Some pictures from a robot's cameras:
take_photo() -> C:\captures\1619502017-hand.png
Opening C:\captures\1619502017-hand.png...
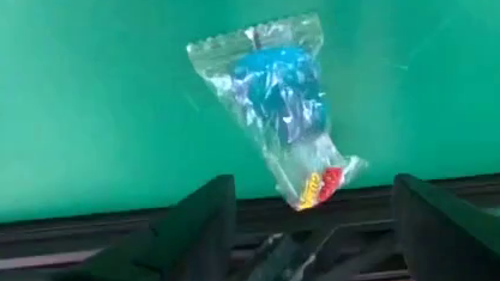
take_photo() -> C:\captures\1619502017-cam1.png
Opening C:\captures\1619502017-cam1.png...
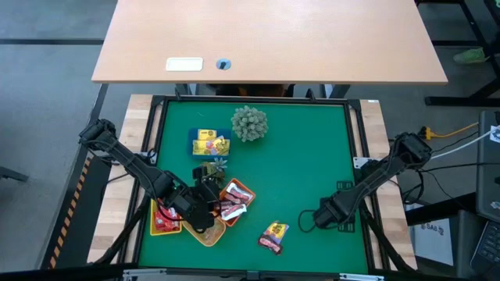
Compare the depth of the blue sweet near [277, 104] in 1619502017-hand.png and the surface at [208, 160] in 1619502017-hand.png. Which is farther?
surface at [208, 160] in 1619502017-hand.png
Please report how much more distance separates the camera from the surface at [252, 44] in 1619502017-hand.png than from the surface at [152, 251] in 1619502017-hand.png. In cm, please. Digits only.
5.3
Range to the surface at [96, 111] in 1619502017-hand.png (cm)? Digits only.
14.0
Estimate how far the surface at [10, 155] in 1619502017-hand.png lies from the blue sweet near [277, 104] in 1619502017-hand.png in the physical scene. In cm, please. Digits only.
10.9
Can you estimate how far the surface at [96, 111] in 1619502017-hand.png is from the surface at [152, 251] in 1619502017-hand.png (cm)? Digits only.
8.9
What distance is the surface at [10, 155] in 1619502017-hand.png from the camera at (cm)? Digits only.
16.0
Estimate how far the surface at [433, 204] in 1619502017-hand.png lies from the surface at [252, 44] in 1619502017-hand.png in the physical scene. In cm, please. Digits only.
6.8
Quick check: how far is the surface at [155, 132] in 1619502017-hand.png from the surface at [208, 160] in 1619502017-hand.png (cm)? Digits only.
2.4
